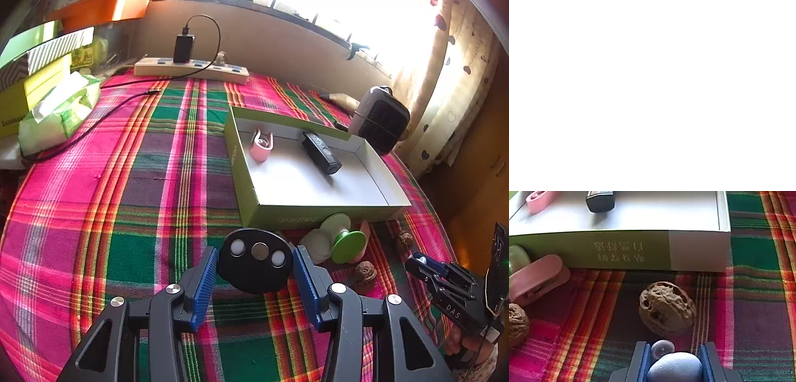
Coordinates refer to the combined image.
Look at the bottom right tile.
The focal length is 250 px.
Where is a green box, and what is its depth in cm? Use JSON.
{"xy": [592, 254], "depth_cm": 16.5}
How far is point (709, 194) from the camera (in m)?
0.236
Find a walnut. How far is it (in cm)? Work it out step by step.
Location: (667, 306)
Edges: (648, 327), (685, 291)
Apparent size = √((685 − 648)² + (327 − 291)²) = 52 px
Physical size ≈ 2.8 cm
Depth = focal length × physical size / apparent size = 250 × 2.8 / 52 = 13.5 cm
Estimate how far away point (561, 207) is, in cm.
24.3
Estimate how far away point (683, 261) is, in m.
0.162
